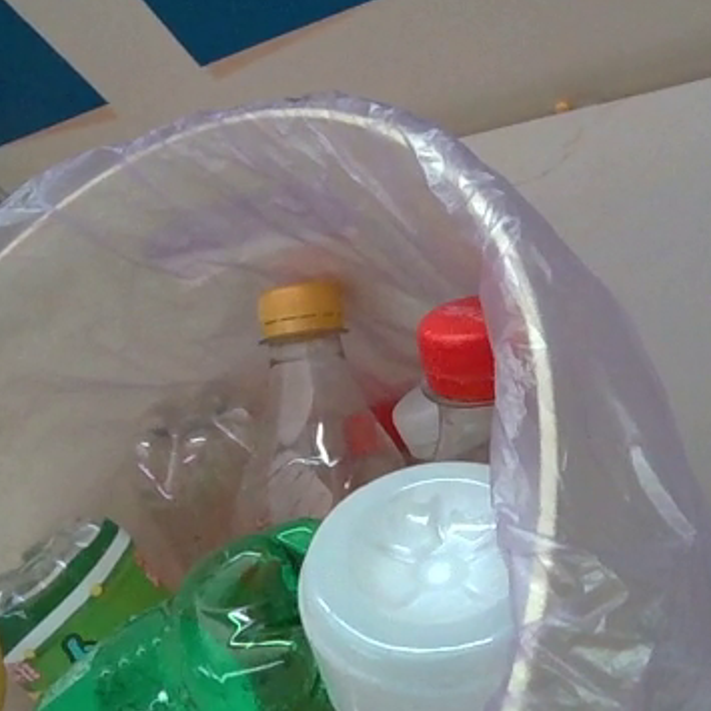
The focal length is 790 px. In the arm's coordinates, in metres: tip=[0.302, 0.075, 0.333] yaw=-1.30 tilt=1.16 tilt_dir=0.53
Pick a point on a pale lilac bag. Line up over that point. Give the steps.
Pale lilac bag: at (609, 555)
Where the gripper would land: (470, 703)
Error right in the image ≈ 0.023 m
Error up in the image ≈ 0.020 m
Image right, in the arm's axes = (cos(yaw), sin(yaw)) = (cos(-1.30), sin(-1.30)) = (0.267, -0.964)
Image up, in the arm's axes = (-sin(yaw), cos(yaw)) = (0.964, 0.267)
Move = error right × image right + error up × image up = 0.023 × (0.267, -0.964) + 0.020 × (0.964, 0.267) = (0.025, -0.017) m
New position = tip + move = (0.302, 0.075) + (0.025, -0.017) = (0.327, 0.058) m
Distance to move = √(0.025² + (-0.017)²) = 0.030 m
Lined up already (within 0.02 m)? 0.030 ≥ 0.02, so no
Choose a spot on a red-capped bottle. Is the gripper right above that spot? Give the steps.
Red-capped bottle: at (455, 351)
Where the gripper would land: (470, 703)
Error right in the image ≈ -0.013 m
Error up in the image ≈ 0.092 m
Image right, in the arm's axes = (cos(yaw), sin(yaw)) = (cos(-1.30), sin(-1.30)) = (0.267, -0.964)
Image up, in the arm's axes = (-sin(yaw), cos(yaw)) = (0.964, 0.267)
Move = error right × image right + error up × image up = -0.013 × (0.267, -0.964) + 0.092 × (0.964, 0.267) = (0.085, 0.037) m
New position = tip + move = (0.302, 0.075) + (0.085, 0.037) = (0.387, 0.112) m
Distance to move = √(0.085² + 0.037²) = 0.093 m
Lined up (within 0.02 m)? 0.093 ≥ 0.02, so no
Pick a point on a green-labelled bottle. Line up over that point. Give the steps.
Green-labelled bottle: at (159, 695)
Where the gripper would land: (470, 703)
Error right in the image ≈ -0.109 m
Error up in the image ≈ 0.023 m
Image right, in the arm's axes = (cos(yaw), sin(yaw)) = (cos(-1.30), sin(-1.30)) = (0.267, -0.964)
Image up, in the arm's axes = (-sin(yaw), cos(yaw)) = (0.964, 0.267)
Move = error right × image right + error up × image up = -0.109 × (0.267, -0.964) + 0.023 × (0.964, 0.267) = (-0.007, 0.111) m
New position = tip + move = (0.302, 0.075) + (-0.007, 0.111) = (0.295, 0.186) m
Distance to move = √((-0.007)² + 0.111²) = 0.111 m
Lined up already (within 0.02 m)? 0.111 ≥ 0.02, so no
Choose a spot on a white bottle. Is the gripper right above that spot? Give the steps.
White bottle: at (409, 575)
Where the gripper would land: (470, 703)
Error right in the image ≈ -0.017 m
Error up in the image ≈ 0.028 m
Image right, in the arm's axes = (cos(yaw), sin(yaw)) = (cos(-1.30), sin(-1.30)) = (0.267, -0.964)
Image up, in the arm's axes = (-sin(yaw), cos(yaw)) = (0.964, 0.267)
Move = error right × image right + error up × image up = -0.017 × (0.267, -0.964) + 0.028 × (0.964, 0.267) = (0.022, 0.024) m
New position = tip + move = (0.302, 0.075) + (0.022, 0.024) = (0.324, 0.099) m
Distance to move = √(0.022² + 0.024²) = 0.033 m
Lined up (within 0.02 m)? 0.033 ≥ 0.02, so no
